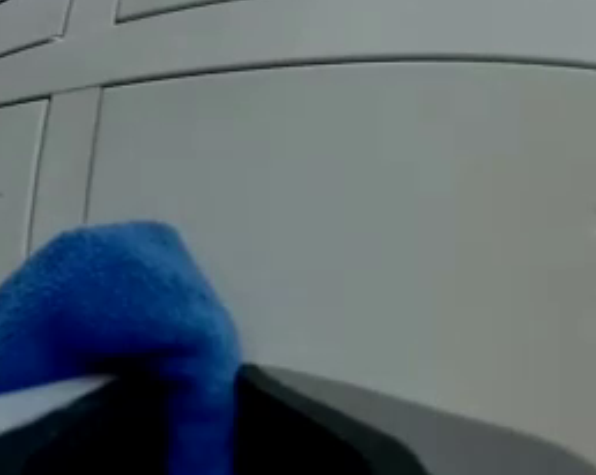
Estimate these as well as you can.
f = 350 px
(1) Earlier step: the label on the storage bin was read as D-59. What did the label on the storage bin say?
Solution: D-59
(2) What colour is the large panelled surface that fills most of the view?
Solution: It is a pale grey or off-white.
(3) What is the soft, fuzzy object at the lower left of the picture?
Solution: It looks like a blue cloth or towel.
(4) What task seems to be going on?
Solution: The gripper seems to be wiping or handling something with a cloth near a panelled surface.
(5) Along the viewing direction, how far away is the blue cloth near x=114, y=310? (in centimetres)
Solution: Approximately 7.8 centimetres
